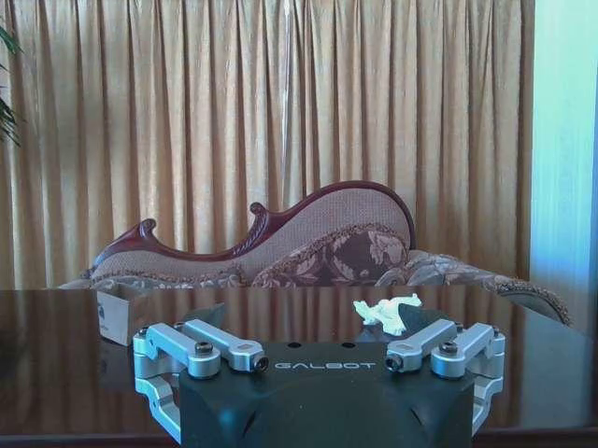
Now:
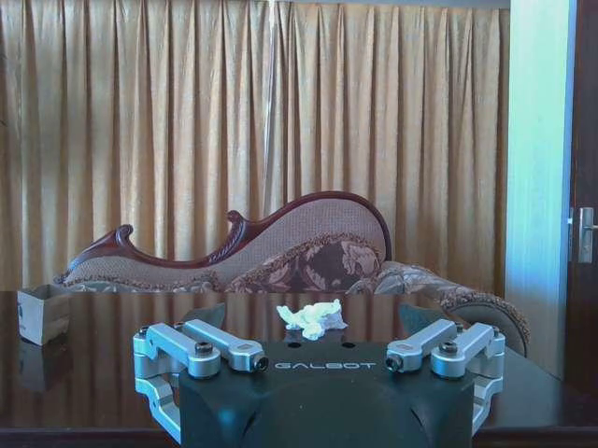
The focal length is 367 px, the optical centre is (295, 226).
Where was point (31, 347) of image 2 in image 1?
[115, 348]
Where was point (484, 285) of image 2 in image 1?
[507, 271]
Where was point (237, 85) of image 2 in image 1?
[254, 75]
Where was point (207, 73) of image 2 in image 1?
[223, 63]
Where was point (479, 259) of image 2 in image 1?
[501, 246]
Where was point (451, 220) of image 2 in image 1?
[472, 207]
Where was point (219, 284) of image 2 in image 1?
[245, 276]
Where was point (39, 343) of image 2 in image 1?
[124, 343]
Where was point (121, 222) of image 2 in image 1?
[141, 216]
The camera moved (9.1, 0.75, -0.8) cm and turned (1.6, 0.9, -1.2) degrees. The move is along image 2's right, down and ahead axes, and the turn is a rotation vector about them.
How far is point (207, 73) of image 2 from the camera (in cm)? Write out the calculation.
Match in image 1: (223, 63)
Lens distortion: small
With the camera's turn undone = (223, 63) rotated by (-1.6, -0.9, 1.2) degrees = (221, 73)
Disparity in x = 221 - 207 = 14 px
Pixels from centre = 221 - 295 = -74 px
Depth = (focal length * move right - pixels from centre * move ahead) / disparity = (367 * 9.1 - (-74) * (-0.8)) / 14 = (3339.7 - 59.2) / 14 = 3280.5 / 14 = 234.3 cm
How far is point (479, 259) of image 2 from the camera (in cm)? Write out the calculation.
Match in image 1: (501, 246)
Lens distortion: small
With the camera's turn undone = (501, 246) rotated by (-1.6, -0.9, 1.2) degrees = (493, 260)
Disparity in x = 493 - 479 = 14 px
Pixels from centre = 493 - 295 = 198 px
Depth = (focal length * move right - pixels from centre * move ahead) / disparity = (367 * 9.1 - 198 * (-0.8)) / 14 = (3339.7 - (-158.4)) / 14 = 3498.1 / 14 = 249.9 cm
